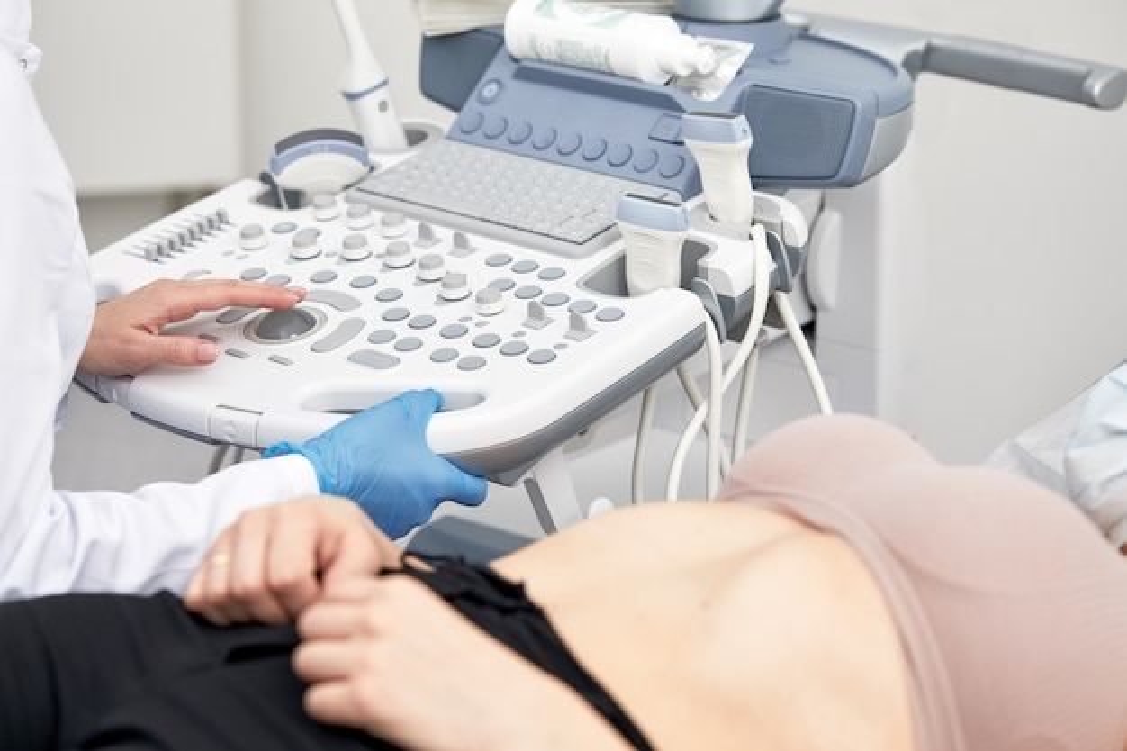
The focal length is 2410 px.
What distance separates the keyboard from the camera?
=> About 2.04 m
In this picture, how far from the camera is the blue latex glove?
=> About 1.75 m
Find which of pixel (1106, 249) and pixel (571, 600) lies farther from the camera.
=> Pixel (1106, 249)
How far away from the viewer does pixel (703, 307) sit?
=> About 1.89 m
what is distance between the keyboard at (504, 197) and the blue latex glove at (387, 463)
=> About 0.37 m
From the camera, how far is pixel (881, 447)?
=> About 1.65 m
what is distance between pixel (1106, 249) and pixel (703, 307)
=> About 0.76 m
